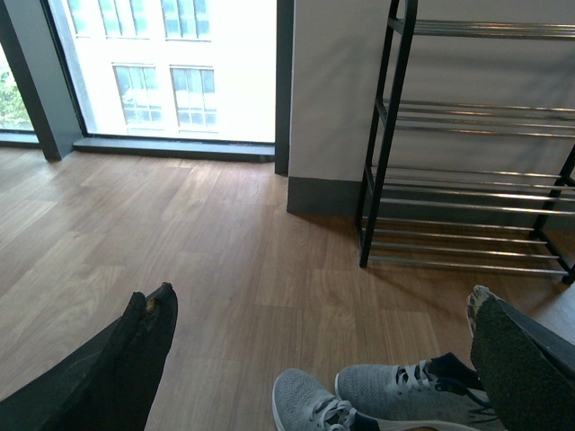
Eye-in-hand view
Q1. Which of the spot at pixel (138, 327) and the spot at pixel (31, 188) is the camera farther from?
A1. spot at pixel (31, 188)

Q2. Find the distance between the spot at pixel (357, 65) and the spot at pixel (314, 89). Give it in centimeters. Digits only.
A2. 11.4

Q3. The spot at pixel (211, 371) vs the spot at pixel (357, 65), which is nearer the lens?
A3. spot at pixel (211, 371)

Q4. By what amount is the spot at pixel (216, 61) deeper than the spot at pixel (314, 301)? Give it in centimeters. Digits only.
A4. 64.3

